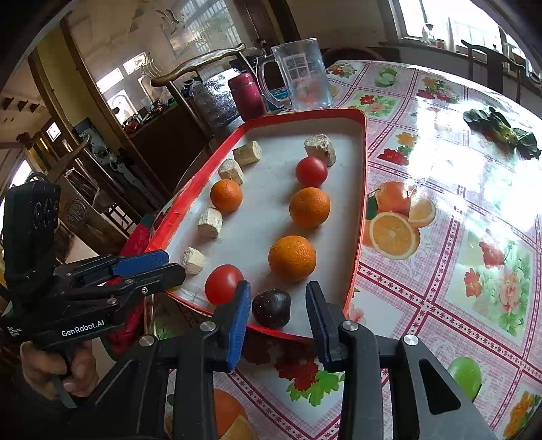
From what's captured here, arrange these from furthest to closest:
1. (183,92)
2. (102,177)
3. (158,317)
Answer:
1. (183,92)
2. (102,177)
3. (158,317)

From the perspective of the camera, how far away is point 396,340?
0.230 feet

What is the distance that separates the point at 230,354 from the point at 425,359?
0.243 ft

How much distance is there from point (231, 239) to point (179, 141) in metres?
1.078

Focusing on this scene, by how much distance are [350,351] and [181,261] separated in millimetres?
170

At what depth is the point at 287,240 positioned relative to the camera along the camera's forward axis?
14.8 centimetres

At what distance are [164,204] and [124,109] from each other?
172.13 inches

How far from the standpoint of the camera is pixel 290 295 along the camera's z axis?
5.64 inches

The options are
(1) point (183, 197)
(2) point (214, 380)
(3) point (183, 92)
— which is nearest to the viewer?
(2) point (214, 380)

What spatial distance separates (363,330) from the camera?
0.073m

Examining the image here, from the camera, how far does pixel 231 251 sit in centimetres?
19.6

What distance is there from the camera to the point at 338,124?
27.0 centimetres

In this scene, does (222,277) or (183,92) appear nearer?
(222,277)

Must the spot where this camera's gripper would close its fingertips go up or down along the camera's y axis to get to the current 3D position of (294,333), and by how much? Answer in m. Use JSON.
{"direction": "down", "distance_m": 0.033}

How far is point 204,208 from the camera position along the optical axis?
0.255 meters

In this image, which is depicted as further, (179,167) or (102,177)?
(179,167)

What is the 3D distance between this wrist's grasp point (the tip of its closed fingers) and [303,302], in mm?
29

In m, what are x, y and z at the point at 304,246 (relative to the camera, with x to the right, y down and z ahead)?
(0.019, 0.009, 0.144)

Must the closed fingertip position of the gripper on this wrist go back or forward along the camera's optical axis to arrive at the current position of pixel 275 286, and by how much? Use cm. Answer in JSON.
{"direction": "forward", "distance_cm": 3.1}

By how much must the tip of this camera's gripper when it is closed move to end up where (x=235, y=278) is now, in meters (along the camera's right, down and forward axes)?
(-0.031, -0.003, 0.021)

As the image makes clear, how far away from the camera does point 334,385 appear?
104 millimetres

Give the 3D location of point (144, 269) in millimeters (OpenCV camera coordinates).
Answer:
(-126, 35, 169)

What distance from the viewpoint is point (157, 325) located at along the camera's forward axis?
17.1 cm

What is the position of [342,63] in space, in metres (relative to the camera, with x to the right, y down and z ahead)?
(0.171, -0.436, 0.384)

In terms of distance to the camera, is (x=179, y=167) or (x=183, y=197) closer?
(x=183, y=197)

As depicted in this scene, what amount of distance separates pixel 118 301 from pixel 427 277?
8.44 inches

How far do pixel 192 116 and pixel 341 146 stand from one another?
0.600 m
